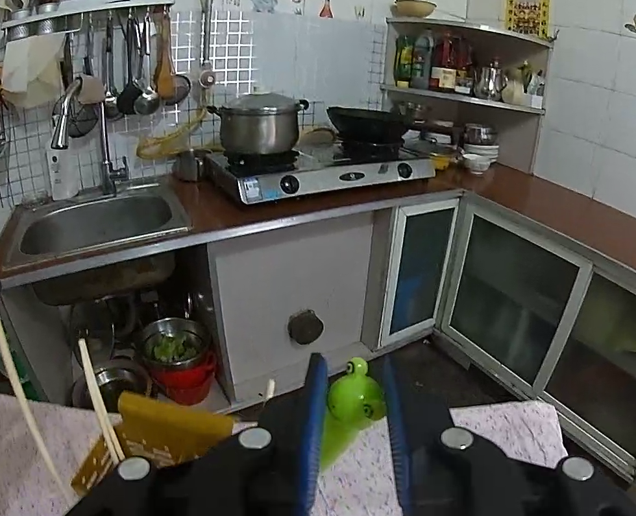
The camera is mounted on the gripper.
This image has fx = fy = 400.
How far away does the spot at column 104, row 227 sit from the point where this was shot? Approx. 1065 mm
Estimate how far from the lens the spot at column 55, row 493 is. Approx. 332 mm
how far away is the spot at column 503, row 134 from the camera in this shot Approx. 1717 mm
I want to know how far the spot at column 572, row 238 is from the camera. Approx. 1010 mm
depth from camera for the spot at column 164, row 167 Approx. 1367 mm
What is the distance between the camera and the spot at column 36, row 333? Approx. 946 mm
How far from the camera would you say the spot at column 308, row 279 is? Approx. 1267 mm
